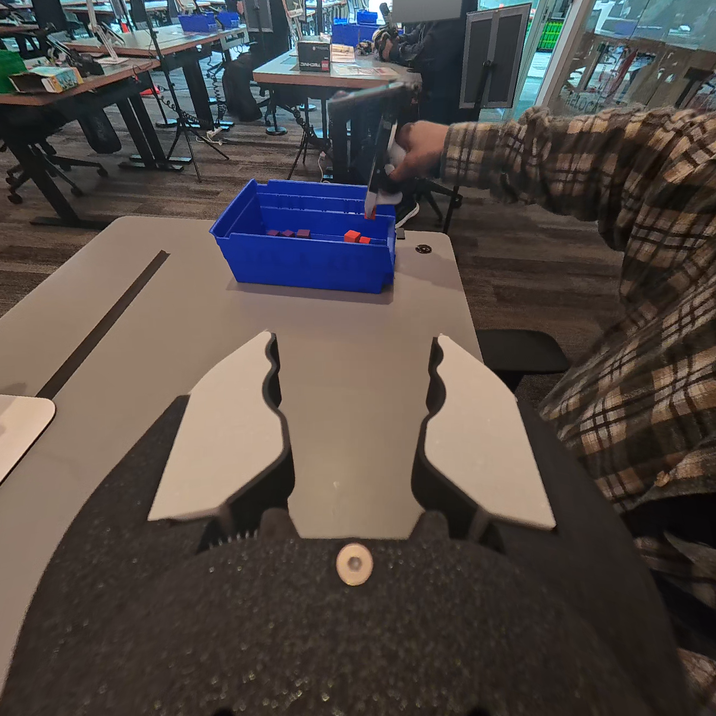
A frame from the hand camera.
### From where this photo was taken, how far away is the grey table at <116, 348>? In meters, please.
0.442 meters

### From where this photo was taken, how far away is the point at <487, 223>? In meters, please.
2.258 meters

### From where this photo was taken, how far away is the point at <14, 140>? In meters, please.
1.660 meters

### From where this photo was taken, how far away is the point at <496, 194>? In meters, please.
0.445 meters

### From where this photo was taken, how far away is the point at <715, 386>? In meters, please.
0.234 meters

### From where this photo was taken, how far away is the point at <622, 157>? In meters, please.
0.383 meters

